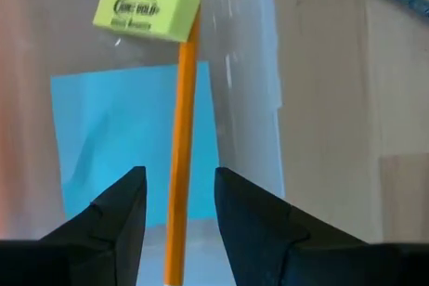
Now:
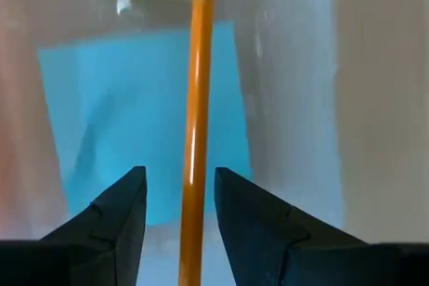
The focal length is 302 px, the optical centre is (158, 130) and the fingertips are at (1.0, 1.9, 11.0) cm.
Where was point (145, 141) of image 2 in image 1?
[133, 154]
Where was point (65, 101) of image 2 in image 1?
[70, 120]
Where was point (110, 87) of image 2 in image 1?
[108, 110]
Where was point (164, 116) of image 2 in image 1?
[151, 134]
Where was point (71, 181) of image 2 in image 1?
[69, 188]
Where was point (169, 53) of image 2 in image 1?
[157, 85]
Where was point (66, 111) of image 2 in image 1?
[70, 128]
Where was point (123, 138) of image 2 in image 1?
[116, 151]
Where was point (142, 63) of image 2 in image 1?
[135, 92]
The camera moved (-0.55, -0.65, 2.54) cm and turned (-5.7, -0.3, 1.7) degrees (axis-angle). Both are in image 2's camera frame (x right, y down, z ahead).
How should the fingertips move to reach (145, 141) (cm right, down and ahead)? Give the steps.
In image 1: (133, 154)
Lens distortion: small
Without the rotation = (133, 154) rotated by (5.7, 0.3, -1.7) degrees = (135, 125)
Disparity in y = 125 − 141 = -16 px
Pixels from centre = 125 − 130 = -5 px
Depth = (focal length × move down − pixels from centre × move ahead) / disparity = (302 × (-0.65) − (-5) × 2.54) / (-16) = (-196.3 − (-12.7)) / (-16) = -183.6 / (-16) = 11.5 cm
Right of the camera = (x − centre x) × depth / focal length = (145 − 158) × 11.5 / 302 = -0.5 cm
Down from the camera = (y − centre y) × depth / focal length = (141 − 130) × 11.5 / 302 = 0.4 cm
Offset = (right, down, depth) − fingertips = (-0.5, 0.4, 11.5) − (1.0, 1.9, 11.0) = (-1.5, -1.5, 0.5) cm
Would the fingertips close on that exact spot? maybe
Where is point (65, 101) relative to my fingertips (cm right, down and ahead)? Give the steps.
In image 1: (70, 120)
Lens distortion: small
Without the rotation = (70, 120) rotated by (5.7, 0.3, -1.7) degrees = (70, 92)
Disparity in y = 92 − 101 = -9 px, too small to triangulate
Estimated depth ≈ 11.6 cm
Right of the camera = (x − centre x) × depth / focal length = (65 − 158) × 11.6 / 302 = -3.6 cm
Down from the camera = (y − centre y) × depth / focal length = (101 − 130) × 11.6 / 302 = -1.1 cm
Offset = (right, down, depth) − fingertips = (-3.6, -1.1, 11.6) − (1.0, 1.9, 11.0) = (-4.6, -3.0, 0.6) cm
Would the fingertips close on that exact spot? no
